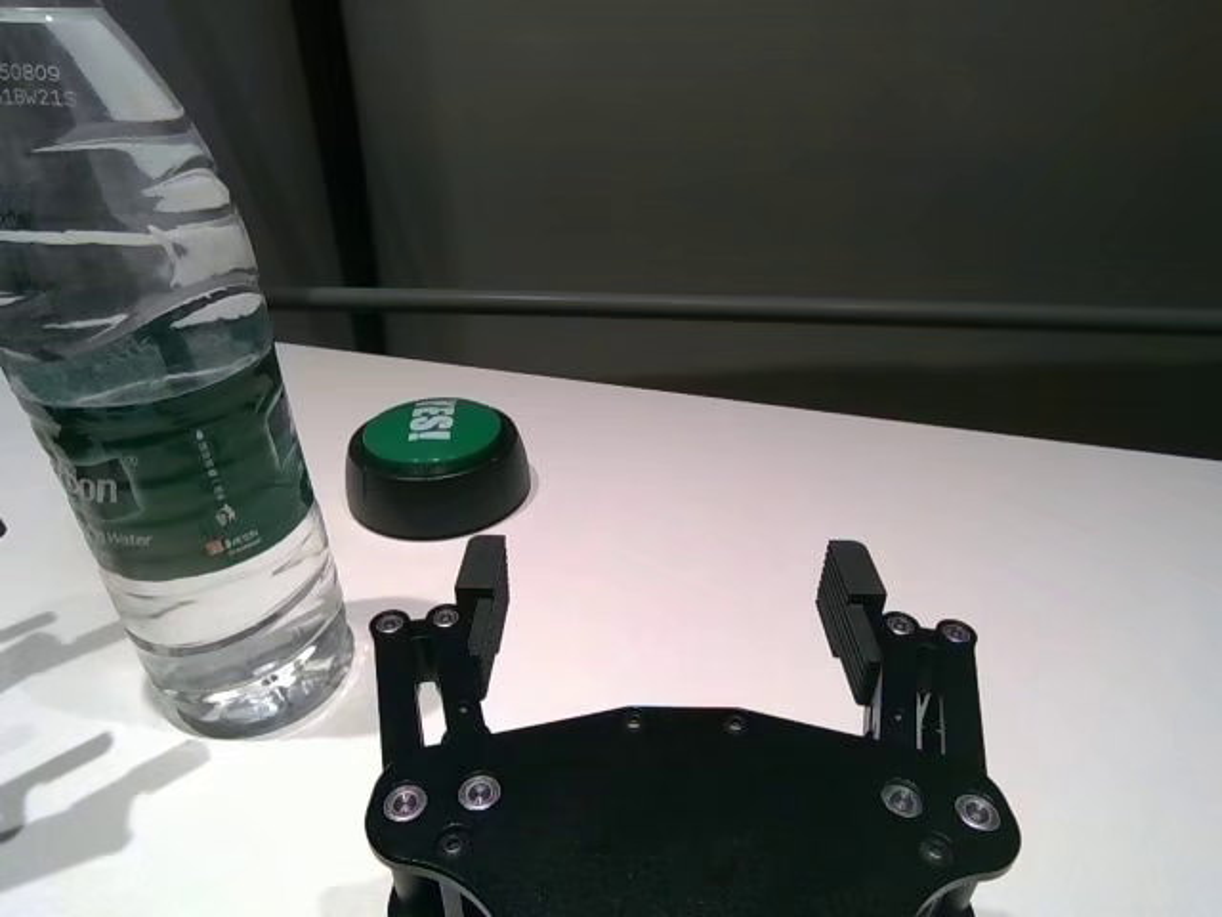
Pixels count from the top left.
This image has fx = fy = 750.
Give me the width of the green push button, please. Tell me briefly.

I'd say 8.3 cm.

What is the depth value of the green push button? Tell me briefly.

32.7 cm or so.

